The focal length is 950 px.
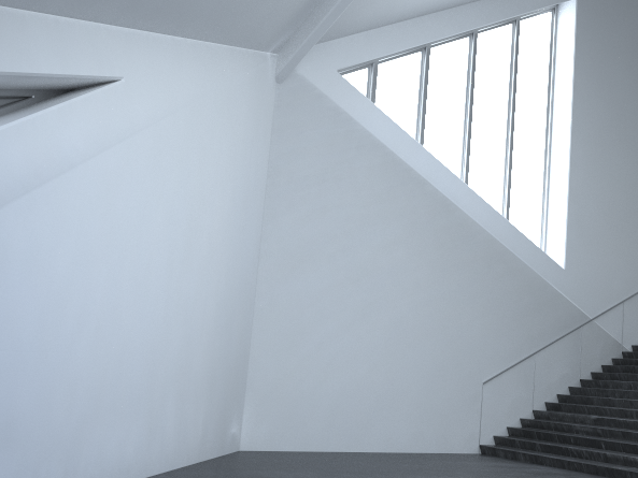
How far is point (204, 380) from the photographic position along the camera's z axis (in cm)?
1182

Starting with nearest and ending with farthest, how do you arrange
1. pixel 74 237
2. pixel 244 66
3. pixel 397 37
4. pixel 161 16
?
pixel 74 237
pixel 161 16
pixel 244 66
pixel 397 37

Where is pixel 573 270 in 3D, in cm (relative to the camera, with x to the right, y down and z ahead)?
(526, 65, 1941)

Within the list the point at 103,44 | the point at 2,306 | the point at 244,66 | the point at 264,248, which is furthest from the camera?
the point at 264,248

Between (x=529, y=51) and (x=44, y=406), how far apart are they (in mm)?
15083

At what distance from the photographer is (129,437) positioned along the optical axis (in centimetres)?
924

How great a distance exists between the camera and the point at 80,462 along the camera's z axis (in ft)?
26.5

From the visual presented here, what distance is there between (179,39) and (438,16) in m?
7.96

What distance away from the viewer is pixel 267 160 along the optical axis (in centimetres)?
1452

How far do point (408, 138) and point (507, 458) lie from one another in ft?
19.2

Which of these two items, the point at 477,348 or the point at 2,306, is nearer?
the point at 2,306

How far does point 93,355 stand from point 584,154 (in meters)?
14.2

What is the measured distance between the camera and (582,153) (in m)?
19.9

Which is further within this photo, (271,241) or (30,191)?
(271,241)

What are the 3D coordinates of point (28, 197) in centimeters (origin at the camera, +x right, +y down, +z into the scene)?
(-202, -29, 679)

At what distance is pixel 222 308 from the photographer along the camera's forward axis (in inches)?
488

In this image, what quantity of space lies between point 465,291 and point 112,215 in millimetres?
9986

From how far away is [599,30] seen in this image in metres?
20.5

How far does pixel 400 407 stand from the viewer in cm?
1607

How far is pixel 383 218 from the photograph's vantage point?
16.1 metres

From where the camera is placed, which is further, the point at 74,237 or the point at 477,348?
the point at 477,348

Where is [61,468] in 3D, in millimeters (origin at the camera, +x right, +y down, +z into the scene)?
(-2020, 1814, 7708)

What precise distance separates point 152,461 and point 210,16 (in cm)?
483
